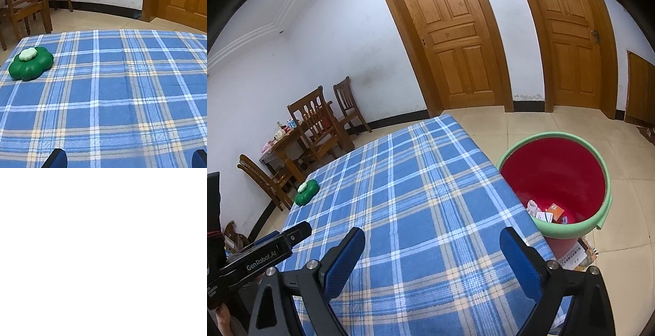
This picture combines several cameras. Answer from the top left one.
[INFO] depth excess of the surface at (92, 80) over the surface at (10, 160): 11 cm
[INFO] range the table seen at (133, 90) to the surface at (159, 7): 198 cm
[INFO] the surface at (114, 16) distance from lens: 207 cm
[INFO] the table seen at (133, 90) range from camera: 29 cm
[INFO] viewer distance to the surface at (184, 53): 37 cm
[INFO] depth reading for the surface at (159, 7): 193 cm
[INFO] the surface at (40, 24) camera range: 206 cm
